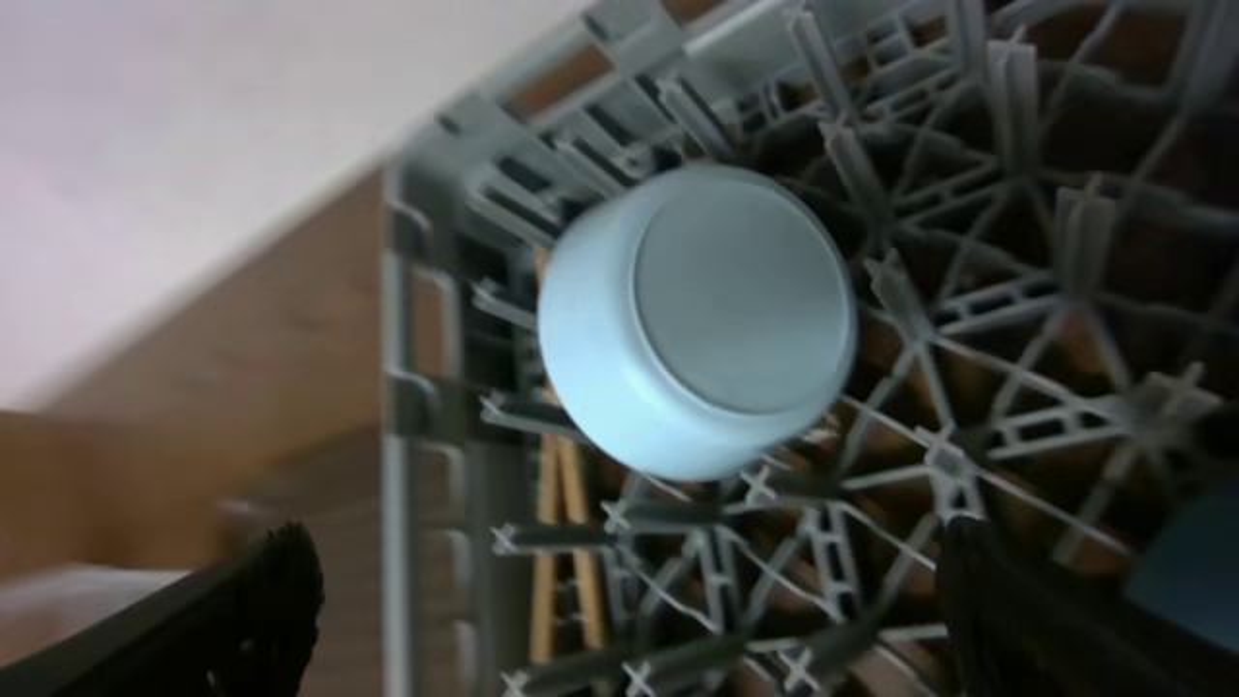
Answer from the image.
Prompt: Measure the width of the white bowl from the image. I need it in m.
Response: About 0.110 metres, judging by the image.

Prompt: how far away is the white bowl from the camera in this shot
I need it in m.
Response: Roughly 0.201 metres from the viewpoint.

